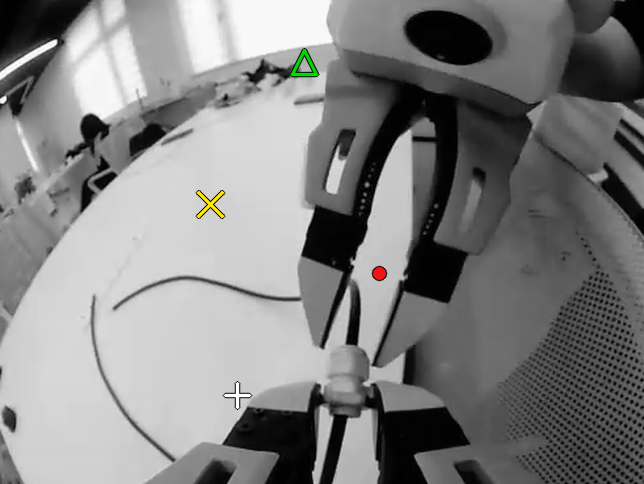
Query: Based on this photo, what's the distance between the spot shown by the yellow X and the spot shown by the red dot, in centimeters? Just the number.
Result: 40.7
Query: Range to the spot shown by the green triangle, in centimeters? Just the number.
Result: 189.1
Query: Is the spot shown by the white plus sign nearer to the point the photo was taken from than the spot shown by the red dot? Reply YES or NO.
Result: YES
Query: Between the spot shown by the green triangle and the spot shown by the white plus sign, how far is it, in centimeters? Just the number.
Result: 228.6
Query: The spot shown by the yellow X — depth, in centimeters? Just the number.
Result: 57.7
